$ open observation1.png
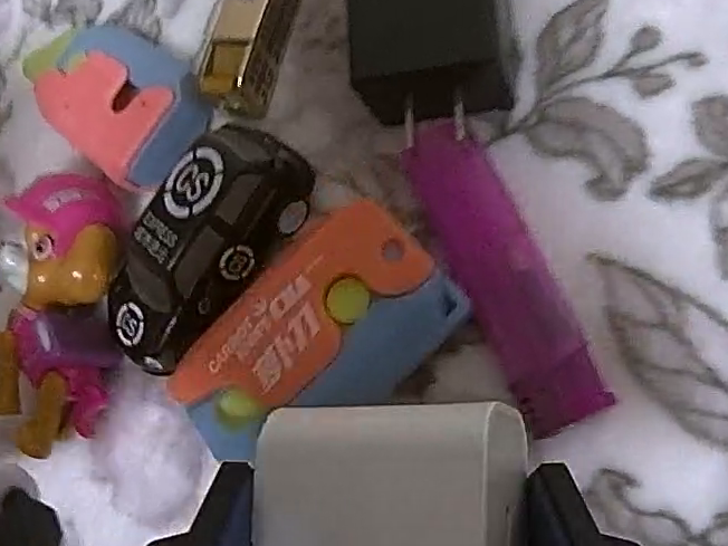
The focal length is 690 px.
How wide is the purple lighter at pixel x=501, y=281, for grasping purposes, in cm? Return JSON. {"estimate_cm": 2.0}
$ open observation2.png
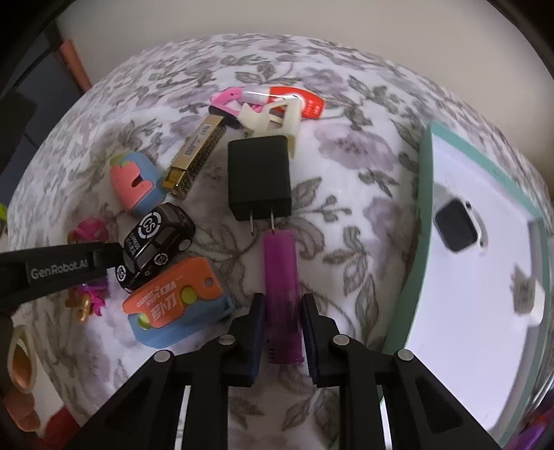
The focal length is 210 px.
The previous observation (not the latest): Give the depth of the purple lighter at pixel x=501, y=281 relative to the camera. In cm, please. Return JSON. {"estimate_cm": 15.4}
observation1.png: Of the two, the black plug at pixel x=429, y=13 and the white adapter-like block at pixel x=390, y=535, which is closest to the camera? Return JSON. {"estimate": "white adapter-like block"}
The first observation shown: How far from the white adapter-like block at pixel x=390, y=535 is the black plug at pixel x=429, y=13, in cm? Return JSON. {"estimate_cm": 12.0}
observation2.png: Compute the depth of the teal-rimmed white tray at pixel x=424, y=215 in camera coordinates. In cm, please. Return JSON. {"estimate_cm": 12.1}
